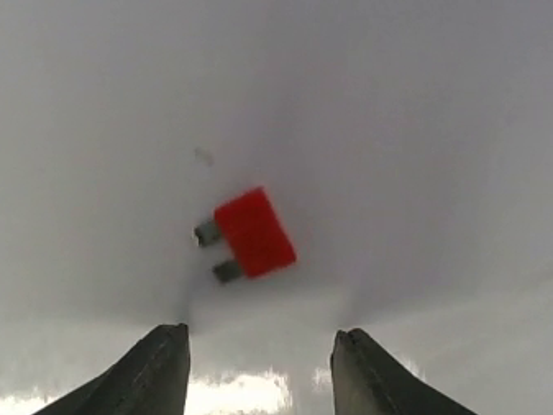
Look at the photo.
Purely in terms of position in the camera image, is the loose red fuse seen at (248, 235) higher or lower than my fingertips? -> higher
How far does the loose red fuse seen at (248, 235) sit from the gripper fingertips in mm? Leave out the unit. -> 24
